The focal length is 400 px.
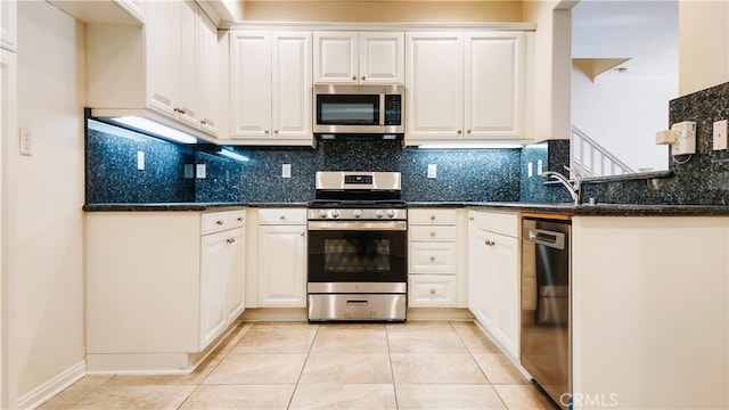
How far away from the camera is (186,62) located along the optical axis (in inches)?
99.3

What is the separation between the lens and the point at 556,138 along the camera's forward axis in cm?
287

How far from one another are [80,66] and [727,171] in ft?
9.41

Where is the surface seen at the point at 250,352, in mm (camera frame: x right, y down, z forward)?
(-670, 863, 2359)

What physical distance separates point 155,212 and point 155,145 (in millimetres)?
962

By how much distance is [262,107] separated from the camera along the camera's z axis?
315 centimetres

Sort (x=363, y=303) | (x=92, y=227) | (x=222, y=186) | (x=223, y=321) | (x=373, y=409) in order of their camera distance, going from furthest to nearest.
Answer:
(x=222, y=186)
(x=363, y=303)
(x=223, y=321)
(x=92, y=227)
(x=373, y=409)

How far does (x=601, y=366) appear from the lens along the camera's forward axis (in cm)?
140

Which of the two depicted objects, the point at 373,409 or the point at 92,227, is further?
the point at 92,227

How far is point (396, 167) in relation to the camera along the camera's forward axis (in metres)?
3.49

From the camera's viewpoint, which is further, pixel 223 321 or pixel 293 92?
pixel 293 92

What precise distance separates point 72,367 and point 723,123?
9.87 ft

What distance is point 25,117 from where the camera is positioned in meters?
1.65

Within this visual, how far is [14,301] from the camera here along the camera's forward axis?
1192 millimetres

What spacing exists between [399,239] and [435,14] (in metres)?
1.97

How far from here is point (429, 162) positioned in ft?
11.5

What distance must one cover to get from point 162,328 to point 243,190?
1.61m

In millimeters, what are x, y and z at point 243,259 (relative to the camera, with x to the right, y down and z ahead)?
(-855, 381, 2840)

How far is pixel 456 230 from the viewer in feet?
9.80

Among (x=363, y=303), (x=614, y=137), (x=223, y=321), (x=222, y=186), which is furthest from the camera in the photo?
(x=614, y=137)

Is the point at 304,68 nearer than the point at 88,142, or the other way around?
the point at 88,142

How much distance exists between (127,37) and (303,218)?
1505 millimetres

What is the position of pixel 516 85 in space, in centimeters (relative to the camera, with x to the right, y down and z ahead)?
(119, -93, 315)
